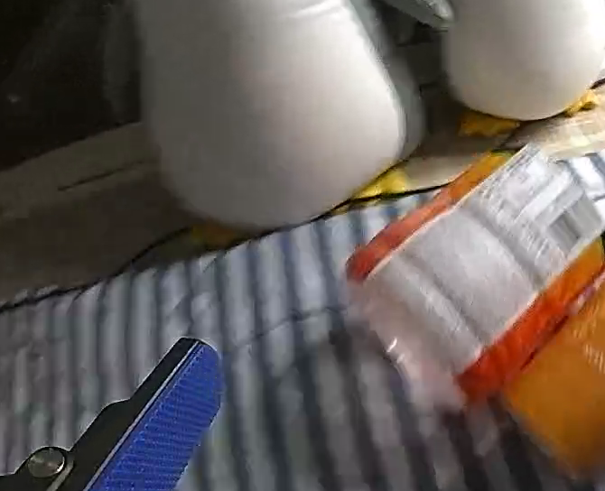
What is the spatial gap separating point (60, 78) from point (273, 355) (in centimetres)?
30.0

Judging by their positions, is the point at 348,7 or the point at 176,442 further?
the point at 348,7

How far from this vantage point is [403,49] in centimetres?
28.9

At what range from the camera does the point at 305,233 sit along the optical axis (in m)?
0.317

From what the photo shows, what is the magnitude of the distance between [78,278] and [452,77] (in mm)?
286

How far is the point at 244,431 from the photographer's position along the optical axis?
0.853 ft

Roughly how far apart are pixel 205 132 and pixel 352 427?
16.2 cm

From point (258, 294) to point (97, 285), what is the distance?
119mm

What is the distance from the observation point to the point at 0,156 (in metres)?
0.477

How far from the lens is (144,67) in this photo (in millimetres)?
283

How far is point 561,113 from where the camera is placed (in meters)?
0.349

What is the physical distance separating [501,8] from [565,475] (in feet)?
0.771

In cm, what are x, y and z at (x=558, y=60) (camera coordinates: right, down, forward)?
(14.1, -10.4, 27.5)

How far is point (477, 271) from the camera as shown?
18.8 centimetres

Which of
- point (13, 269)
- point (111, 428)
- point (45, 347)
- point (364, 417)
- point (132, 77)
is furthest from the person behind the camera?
point (13, 269)

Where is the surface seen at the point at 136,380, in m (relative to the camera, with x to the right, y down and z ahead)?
(-0.094, 0.075, 0.295)

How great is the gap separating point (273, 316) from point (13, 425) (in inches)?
7.39

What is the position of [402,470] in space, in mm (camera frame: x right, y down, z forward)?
(38, 99, 226)

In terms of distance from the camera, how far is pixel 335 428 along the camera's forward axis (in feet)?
0.814

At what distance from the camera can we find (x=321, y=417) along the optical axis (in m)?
0.253

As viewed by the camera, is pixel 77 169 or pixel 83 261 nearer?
pixel 83 261

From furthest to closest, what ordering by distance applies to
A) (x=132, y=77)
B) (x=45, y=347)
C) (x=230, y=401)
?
(x=45, y=347), (x=132, y=77), (x=230, y=401)

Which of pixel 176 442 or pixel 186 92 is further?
pixel 186 92
